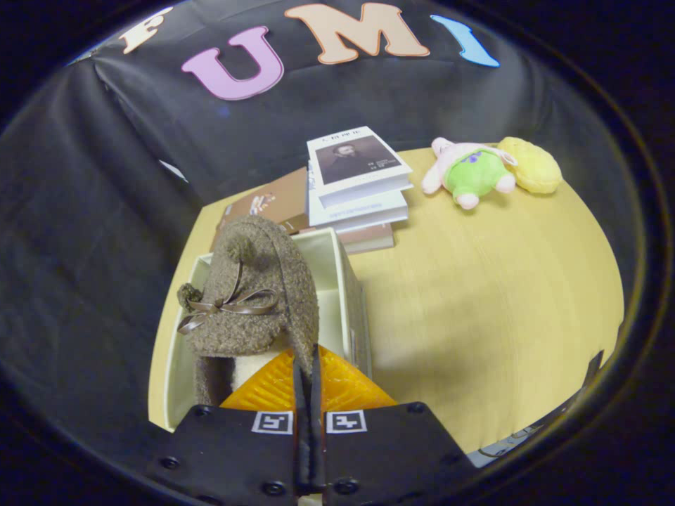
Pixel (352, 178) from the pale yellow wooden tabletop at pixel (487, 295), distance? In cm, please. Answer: 32.5 centimeters
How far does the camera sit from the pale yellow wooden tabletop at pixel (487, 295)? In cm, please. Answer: 31.8 centimeters
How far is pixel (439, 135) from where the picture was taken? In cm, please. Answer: 67.1 centimeters
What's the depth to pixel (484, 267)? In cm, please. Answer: 34.8 centimeters
